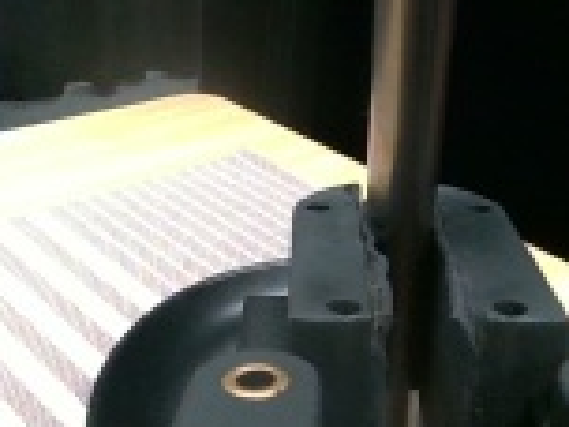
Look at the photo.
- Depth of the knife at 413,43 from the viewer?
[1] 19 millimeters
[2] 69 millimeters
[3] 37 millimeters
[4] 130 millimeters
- 2
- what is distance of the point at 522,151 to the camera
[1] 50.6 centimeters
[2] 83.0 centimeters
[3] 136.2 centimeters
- 3
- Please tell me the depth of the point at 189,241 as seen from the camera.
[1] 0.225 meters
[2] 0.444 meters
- 2
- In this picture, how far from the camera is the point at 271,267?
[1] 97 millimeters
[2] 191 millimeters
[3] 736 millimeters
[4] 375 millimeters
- 4
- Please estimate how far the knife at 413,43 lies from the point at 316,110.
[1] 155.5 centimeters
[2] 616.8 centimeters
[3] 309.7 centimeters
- 1
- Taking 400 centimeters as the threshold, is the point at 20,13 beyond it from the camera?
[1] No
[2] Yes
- 1
